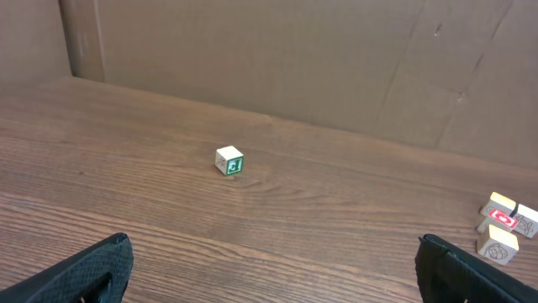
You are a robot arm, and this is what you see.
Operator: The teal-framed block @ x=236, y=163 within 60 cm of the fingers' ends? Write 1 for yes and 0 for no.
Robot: 1
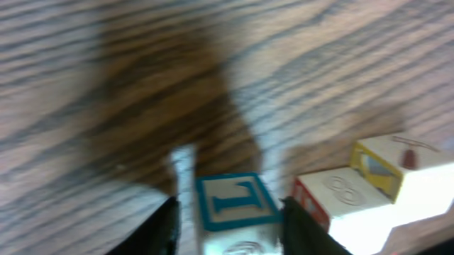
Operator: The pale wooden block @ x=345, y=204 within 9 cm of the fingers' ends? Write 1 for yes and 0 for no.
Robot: 1
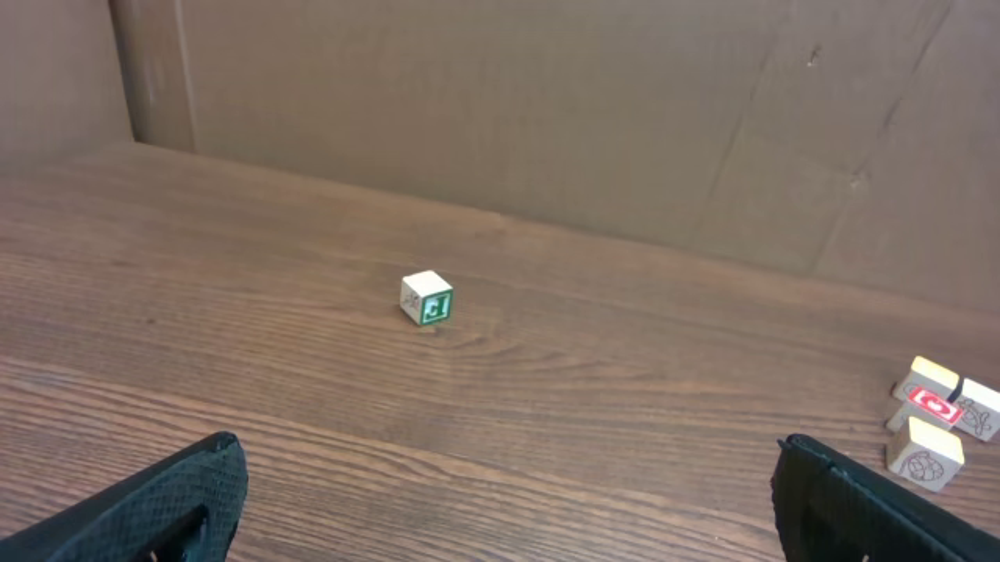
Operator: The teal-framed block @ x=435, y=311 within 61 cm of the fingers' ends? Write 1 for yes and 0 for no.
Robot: 1
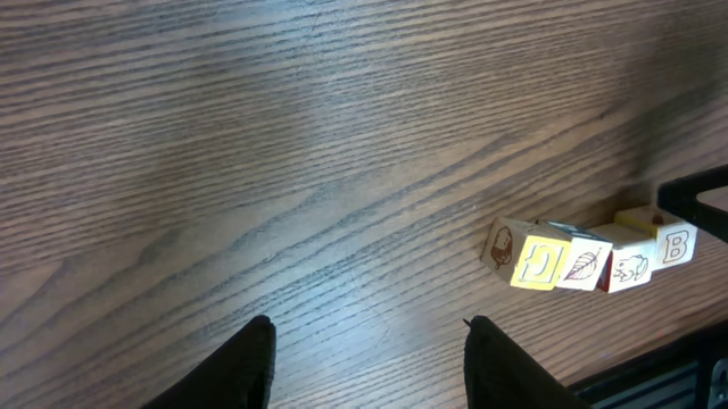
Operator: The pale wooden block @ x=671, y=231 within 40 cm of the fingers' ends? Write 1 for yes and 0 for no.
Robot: 1
